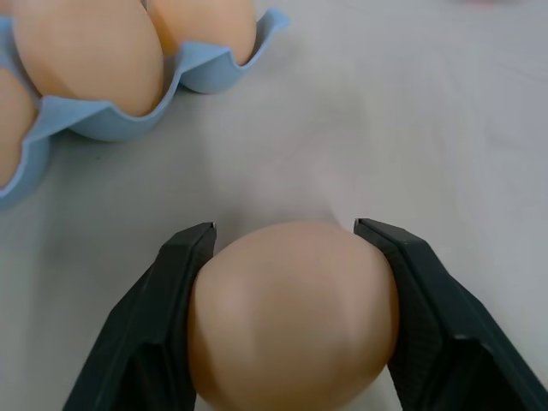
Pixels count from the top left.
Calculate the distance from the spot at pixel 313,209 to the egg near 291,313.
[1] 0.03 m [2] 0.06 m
[2]
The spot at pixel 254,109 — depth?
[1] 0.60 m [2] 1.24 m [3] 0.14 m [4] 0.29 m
[3]
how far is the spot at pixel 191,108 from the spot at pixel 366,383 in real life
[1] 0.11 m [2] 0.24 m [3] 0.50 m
[1]
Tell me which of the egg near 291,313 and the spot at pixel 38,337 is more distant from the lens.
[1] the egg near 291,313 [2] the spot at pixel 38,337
[2]
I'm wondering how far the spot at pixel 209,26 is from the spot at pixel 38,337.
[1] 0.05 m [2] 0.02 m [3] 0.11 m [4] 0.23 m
[3]
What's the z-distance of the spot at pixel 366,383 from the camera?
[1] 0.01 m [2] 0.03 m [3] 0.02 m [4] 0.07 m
[4]
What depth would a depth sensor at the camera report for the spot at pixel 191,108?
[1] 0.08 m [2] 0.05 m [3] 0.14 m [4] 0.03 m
[3]
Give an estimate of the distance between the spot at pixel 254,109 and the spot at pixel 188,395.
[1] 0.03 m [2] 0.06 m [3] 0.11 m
[3]
